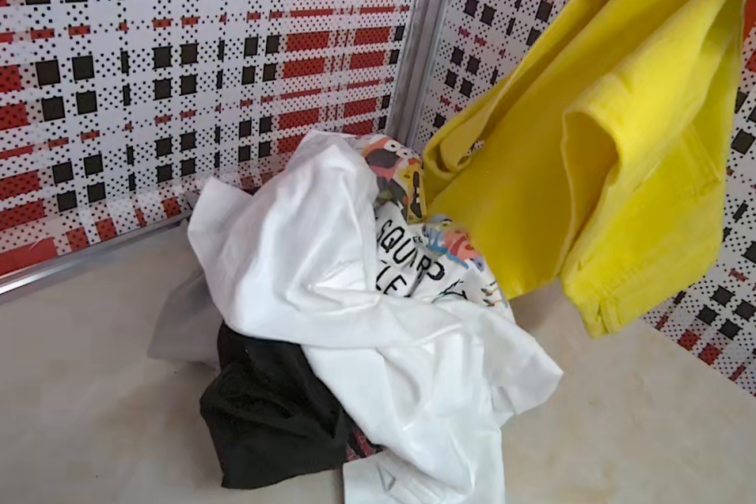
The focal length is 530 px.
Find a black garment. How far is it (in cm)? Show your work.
Pixel: (282, 429)
Edge pixels: (262, 340), (301, 474)
Size in the image = sqrt((301 - 262)**2 + (474 - 340)**2) = 140 px
Physical size ~ 10.0 cm
Distance from the camera = focal length * physical size / size in the image = 530 * 10.0 / 140 = 37.9 cm
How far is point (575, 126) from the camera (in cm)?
33.4
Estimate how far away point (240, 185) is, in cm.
73.8
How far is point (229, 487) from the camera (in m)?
0.39
